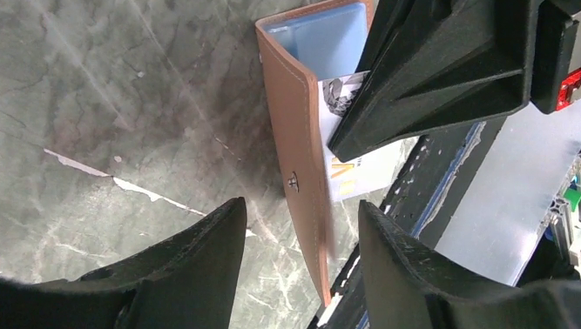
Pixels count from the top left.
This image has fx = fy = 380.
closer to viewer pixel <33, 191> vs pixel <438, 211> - pixel <33, 191>
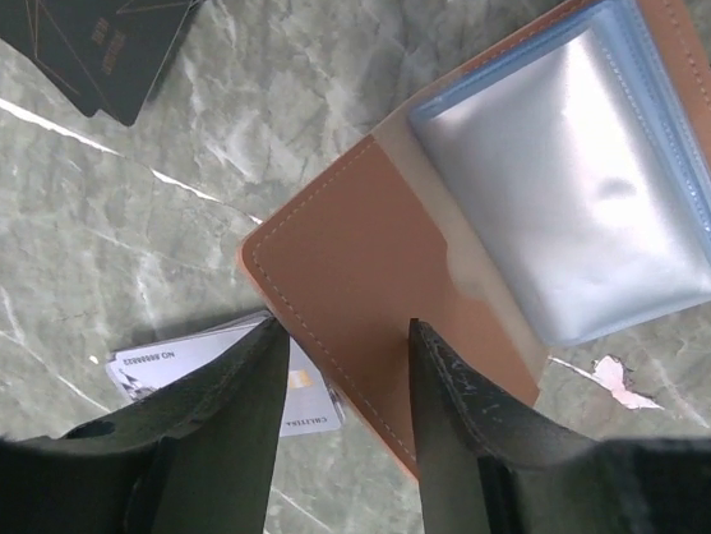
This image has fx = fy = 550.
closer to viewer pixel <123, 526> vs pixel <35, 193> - pixel <123, 526>
